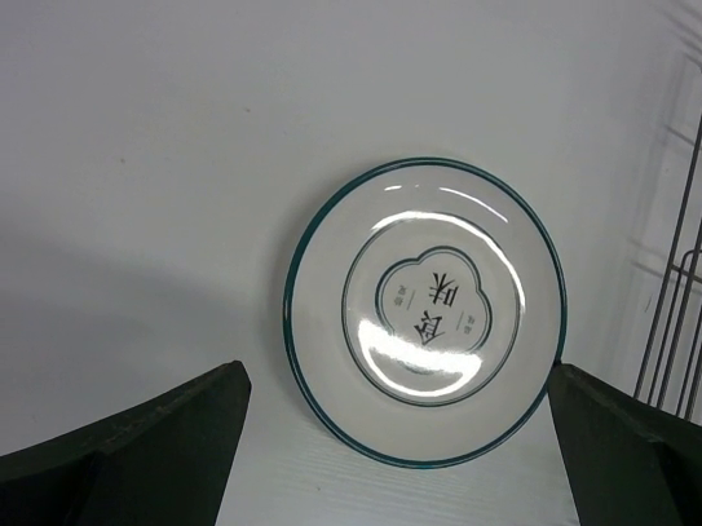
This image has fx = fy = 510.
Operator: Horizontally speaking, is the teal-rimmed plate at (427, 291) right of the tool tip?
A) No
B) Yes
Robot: B)
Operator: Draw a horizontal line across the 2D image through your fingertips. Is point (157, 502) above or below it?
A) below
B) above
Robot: A)
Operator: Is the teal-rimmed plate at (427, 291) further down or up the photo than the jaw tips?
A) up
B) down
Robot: A)
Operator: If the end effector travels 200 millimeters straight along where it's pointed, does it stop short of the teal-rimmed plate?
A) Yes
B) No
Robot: B)
